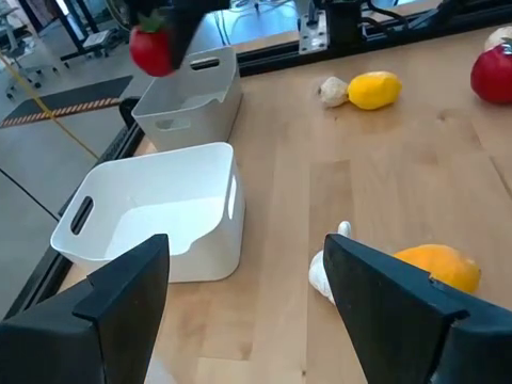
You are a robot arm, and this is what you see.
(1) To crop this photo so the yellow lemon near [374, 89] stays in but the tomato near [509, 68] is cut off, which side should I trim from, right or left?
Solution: right
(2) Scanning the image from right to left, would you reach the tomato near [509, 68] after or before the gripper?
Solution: before
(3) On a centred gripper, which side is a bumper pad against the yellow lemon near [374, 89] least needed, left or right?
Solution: left
